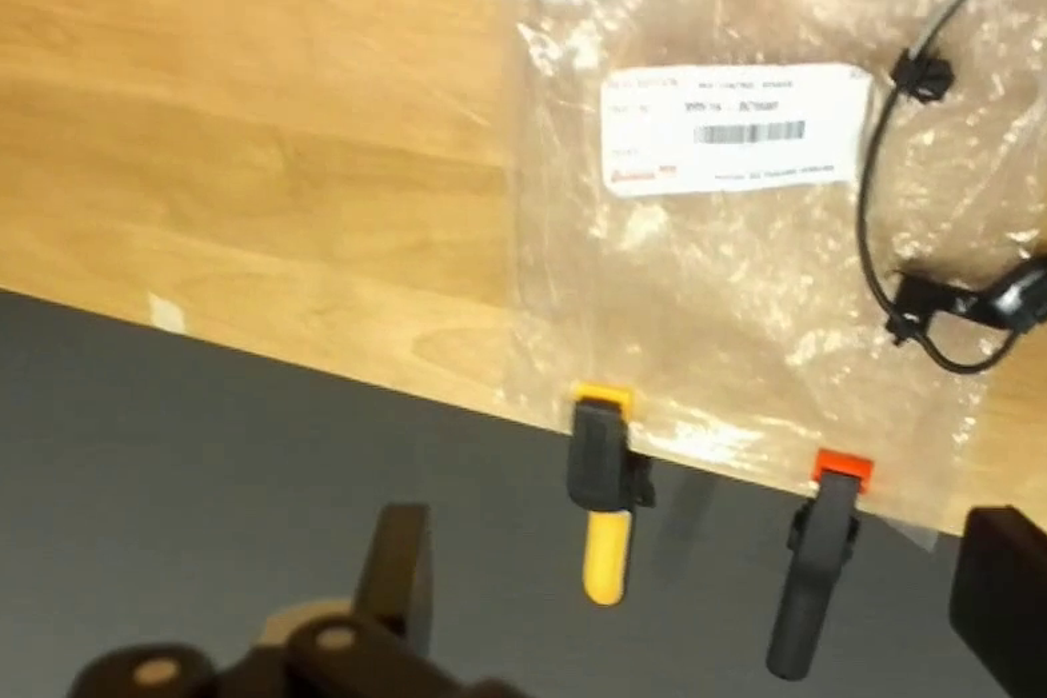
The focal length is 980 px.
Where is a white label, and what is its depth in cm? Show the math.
Location: (710, 128)
Opposite edges: (601, 132), (863, 128)
Size in pixels = sqrt((863 - 601)^2 + (132 - 128)^2) = 262 px
True size ≈ 11.0 cm
Depth = focal length * true size / size in pixels = 980 * 11.0 / 262 = 41.1 cm
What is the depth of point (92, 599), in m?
0.86
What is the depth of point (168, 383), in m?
1.04
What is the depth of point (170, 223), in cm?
57.7
